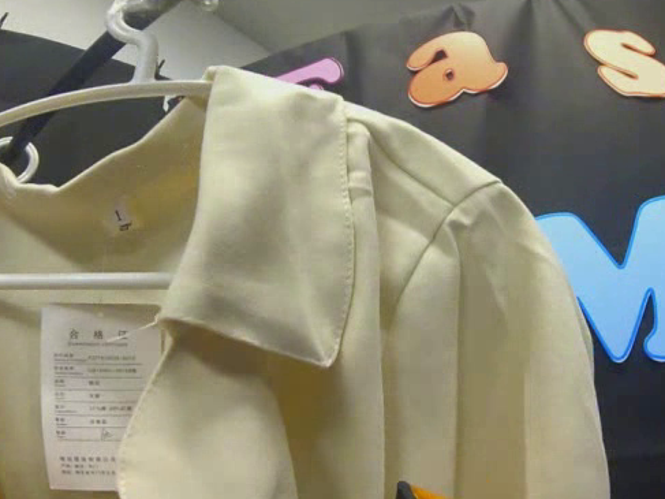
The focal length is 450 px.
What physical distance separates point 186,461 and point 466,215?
0.461 feet

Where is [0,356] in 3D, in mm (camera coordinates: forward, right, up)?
(140, -139, -46)

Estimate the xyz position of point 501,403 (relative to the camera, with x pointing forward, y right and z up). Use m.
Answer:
(0.158, 0.070, -0.068)

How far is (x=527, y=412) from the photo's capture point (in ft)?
0.491

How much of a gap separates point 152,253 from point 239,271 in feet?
0.260

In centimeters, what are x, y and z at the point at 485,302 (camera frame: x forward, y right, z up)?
(16.8, 6.2, -2.3)

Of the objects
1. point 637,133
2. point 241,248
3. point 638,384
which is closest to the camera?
point 241,248

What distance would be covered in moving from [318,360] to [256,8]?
9.232 feet

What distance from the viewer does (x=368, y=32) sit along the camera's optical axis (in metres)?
1.050

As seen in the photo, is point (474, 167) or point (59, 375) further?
point (474, 167)

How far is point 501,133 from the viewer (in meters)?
0.777

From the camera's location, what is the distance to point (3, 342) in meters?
0.143

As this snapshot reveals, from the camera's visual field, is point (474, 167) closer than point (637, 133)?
Yes

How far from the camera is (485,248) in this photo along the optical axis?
0.169 m

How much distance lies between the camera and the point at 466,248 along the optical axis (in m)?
0.169

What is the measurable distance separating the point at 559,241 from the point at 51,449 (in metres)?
0.735

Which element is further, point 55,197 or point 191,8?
point 191,8

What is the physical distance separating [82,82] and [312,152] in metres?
0.209

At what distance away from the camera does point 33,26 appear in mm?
1580

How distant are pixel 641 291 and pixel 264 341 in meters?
0.689

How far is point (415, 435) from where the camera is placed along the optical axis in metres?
0.152

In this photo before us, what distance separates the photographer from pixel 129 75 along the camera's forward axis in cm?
120.6

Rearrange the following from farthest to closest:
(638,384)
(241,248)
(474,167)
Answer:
(638,384) > (474,167) > (241,248)
